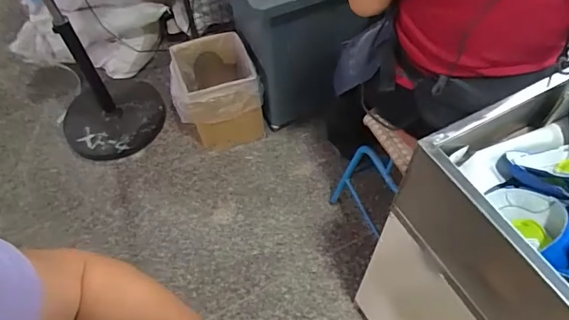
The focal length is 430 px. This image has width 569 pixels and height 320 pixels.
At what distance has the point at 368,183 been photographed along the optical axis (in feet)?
5.507

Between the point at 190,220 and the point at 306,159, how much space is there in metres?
0.521

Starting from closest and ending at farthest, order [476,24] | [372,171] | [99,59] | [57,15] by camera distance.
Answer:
[476,24], [57,15], [372,171], [99,59]

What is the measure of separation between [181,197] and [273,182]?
364 mm

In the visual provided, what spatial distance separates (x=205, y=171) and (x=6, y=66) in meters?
1.162

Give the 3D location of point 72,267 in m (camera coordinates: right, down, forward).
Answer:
(-0.181, 0.092, 0.371)

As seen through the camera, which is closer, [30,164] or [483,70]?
[483,70]

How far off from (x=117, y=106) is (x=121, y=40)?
0.279m

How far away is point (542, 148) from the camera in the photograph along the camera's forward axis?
814 millimetres

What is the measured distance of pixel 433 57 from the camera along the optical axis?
0.800 m

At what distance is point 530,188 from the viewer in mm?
755

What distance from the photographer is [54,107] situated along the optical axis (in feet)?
6.369

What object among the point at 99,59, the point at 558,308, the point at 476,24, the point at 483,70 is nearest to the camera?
the point at 476,24

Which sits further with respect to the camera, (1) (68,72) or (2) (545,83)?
(1) (68,72)

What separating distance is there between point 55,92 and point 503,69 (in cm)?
186.8

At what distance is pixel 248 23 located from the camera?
1880 millimetres

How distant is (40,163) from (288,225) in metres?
1.076

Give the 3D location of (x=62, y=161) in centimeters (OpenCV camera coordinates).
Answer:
(-92.4, 0.4, 180.2)

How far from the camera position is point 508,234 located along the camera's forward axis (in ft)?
1.902

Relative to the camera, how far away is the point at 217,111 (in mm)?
1558

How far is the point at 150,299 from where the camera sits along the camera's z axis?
1.145 ft

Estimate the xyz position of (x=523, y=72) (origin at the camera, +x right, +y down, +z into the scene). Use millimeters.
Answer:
(466, -171, 843)
